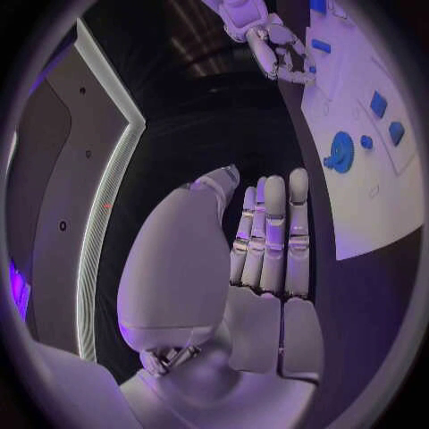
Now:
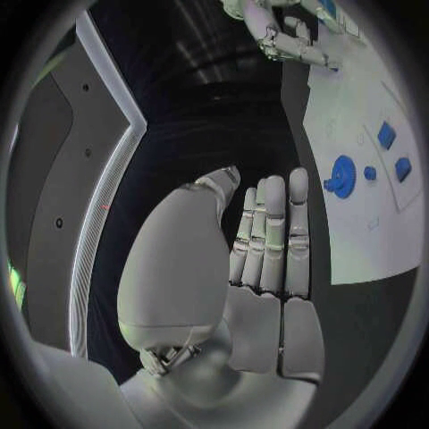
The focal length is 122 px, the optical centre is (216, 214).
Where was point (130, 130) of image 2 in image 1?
[128, 129]
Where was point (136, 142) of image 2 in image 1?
[135, 141]
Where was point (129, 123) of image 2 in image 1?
[127, 122]
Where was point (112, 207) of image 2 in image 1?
[114, 207]
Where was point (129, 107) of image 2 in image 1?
[126, 107]
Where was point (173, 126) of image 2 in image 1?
[172, 121]
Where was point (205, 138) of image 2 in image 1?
[204, 131]
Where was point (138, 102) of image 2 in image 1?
[135, 101]
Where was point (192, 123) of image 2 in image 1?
[191, 117]
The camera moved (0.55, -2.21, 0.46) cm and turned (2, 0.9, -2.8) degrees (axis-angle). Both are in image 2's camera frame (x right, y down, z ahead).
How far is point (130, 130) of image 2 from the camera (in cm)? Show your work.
Same point in image 1: (128, 129)
Lens distortion: too large to triangulate
Depth by eye ≈ 116.8 cm
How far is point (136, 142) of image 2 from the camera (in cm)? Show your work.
Same point in image 1: (135, 141)
Lens distortion: too large to triangulate
Depth by eye ≈ 125.2 cm
